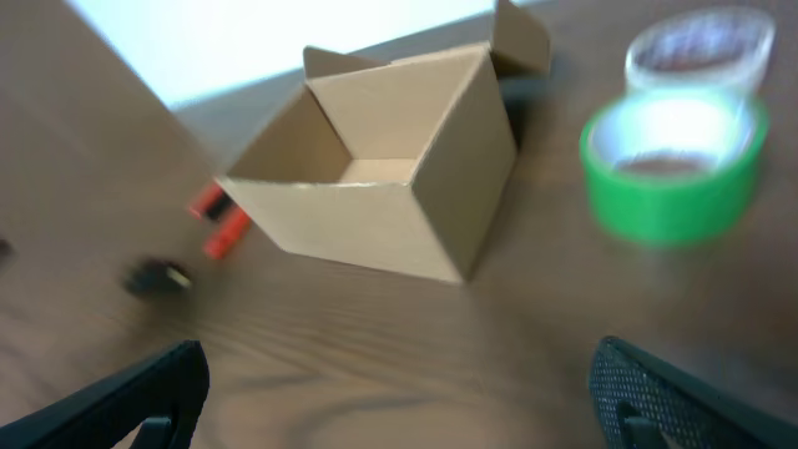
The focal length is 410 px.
You're trying to reach the green-edged tape roll near (655, 210). Move left or right?
A) left
B) right
B

Question for the scene: gripper goes 32 cm ahead in its facing direction — is the green-edged tape roll near (655, 210) still beyond it?
A) No
B) Yes
A

